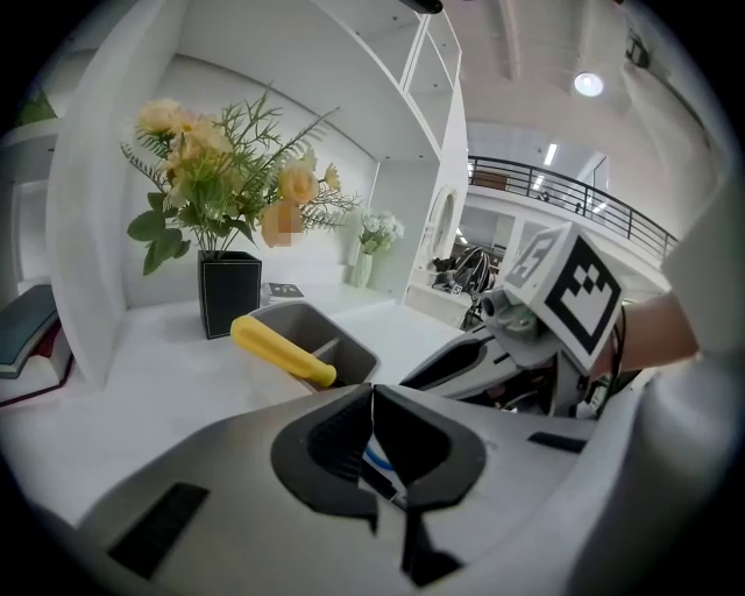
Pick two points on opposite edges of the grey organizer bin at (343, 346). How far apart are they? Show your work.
Real size ≈ 13.3 cm
Edges: (275, 305), (369, 376)
Apparent size = √((369 − 275)² + (376 − 305)²) = 118 px
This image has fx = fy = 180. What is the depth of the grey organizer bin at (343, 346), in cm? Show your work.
Distance = focal length × real size ÷ apparent size = 180 × 13.3 ÷ 118 = 20.3 cm
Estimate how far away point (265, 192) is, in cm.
13.2
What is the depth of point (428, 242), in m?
1.255
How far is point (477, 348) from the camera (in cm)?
14.3
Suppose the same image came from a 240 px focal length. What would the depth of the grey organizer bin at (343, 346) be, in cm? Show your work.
Distance = focal length × real size ÷ apparent size = 240 × 13.3 ÷ 118 = 27.1 cm
